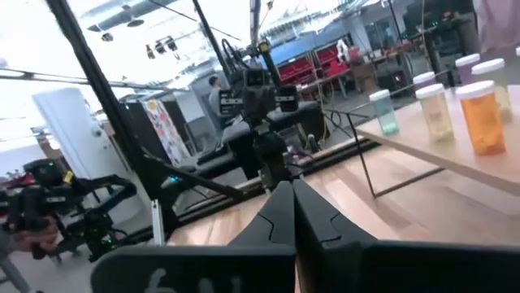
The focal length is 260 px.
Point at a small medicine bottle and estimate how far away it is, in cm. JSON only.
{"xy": [475, 94], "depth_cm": 22.4}
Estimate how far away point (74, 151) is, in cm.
358.5
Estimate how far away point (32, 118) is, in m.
3.63
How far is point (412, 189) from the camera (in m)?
0.50
